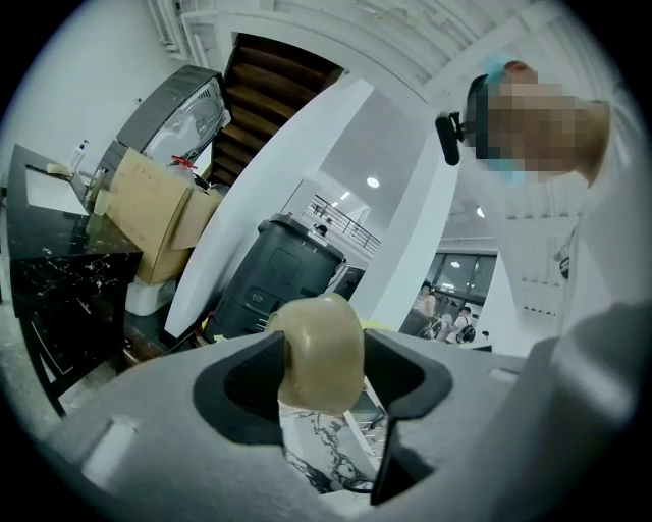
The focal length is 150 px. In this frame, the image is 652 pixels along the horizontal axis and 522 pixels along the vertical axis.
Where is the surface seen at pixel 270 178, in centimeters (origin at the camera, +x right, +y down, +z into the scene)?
(-34.0, -49.0, 85.2)

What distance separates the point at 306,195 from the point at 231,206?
1560 mm

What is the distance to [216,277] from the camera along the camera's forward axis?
0.873 m

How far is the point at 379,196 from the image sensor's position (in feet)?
18.144

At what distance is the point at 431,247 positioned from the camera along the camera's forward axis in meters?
0.710

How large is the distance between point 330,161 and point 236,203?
5.614m

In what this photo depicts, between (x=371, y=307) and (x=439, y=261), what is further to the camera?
(x=439, y=261)

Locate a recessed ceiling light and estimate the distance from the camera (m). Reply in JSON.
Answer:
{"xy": [374, 181], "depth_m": 5.208}

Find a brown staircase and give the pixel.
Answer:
[271, 92]

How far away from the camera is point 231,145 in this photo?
1.747m

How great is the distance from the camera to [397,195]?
16.947 ft

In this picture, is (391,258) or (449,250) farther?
(449,250)

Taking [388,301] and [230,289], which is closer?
[388,301]

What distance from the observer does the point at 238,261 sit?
1.222m

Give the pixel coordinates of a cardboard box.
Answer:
(153, 214)

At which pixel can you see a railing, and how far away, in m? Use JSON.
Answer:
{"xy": [347, 219], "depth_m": 5.820}

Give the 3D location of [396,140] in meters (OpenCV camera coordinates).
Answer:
(2.077, -3.485, 3.620)

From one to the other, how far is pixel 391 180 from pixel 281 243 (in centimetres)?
547.8

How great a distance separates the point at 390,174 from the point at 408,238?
520.9 cm

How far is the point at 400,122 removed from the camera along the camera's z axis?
123.92 inches

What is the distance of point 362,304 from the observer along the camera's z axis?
745mm
